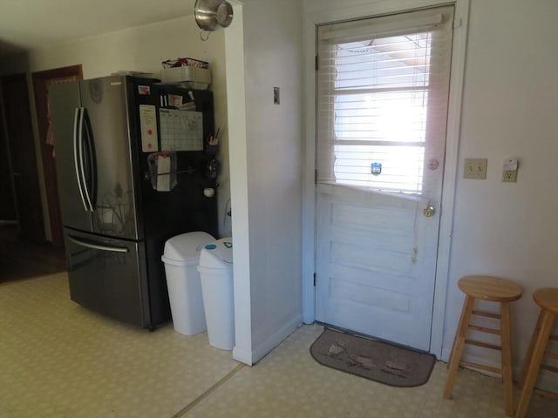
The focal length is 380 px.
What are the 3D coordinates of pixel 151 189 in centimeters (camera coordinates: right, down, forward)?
(-86, -13, 257)

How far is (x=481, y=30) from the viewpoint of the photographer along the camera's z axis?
1.96 metres

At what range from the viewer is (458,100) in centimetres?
206

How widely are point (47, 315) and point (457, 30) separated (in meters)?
3.41

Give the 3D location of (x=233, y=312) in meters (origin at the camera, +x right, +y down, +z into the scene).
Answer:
(-0.29, 0.67, 2.47)

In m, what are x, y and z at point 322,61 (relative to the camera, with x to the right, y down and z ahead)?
(0.28, -0.94, 2.45)

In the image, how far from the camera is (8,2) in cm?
272

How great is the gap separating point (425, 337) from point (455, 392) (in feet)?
1.26

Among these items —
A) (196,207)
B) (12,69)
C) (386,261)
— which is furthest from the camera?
(12,69)

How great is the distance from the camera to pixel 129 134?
241 centimetres

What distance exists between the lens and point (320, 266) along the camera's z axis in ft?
8.97

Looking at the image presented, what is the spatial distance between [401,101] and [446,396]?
5.38ft

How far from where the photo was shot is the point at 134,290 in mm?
2658

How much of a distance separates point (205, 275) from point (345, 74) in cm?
155

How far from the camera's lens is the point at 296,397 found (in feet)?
6.74

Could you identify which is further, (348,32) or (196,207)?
(196,207)

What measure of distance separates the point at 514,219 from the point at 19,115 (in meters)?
5.22

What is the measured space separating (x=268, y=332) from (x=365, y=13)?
2.04 metres

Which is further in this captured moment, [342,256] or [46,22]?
[46,22]

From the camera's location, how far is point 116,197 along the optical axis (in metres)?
2.57

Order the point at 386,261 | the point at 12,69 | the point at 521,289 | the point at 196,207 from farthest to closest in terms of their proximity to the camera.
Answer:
the point at 12,69 > the point at 196,207 > the point at 386,261 > the point at 521,289

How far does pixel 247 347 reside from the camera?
2.35m

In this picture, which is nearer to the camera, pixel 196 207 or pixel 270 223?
pixel 270 223
